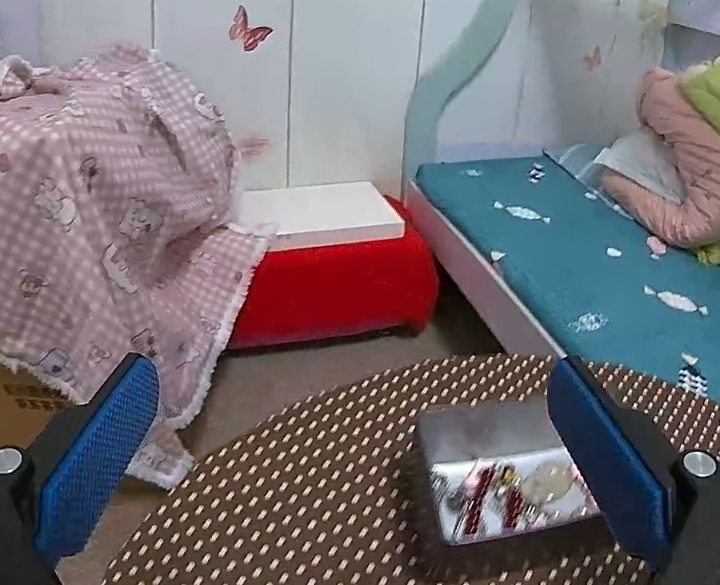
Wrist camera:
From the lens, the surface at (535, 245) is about 1.168 metres away.
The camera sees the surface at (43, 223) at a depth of 0.604 metres.
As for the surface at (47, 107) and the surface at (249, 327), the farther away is the surface at (249, 327).
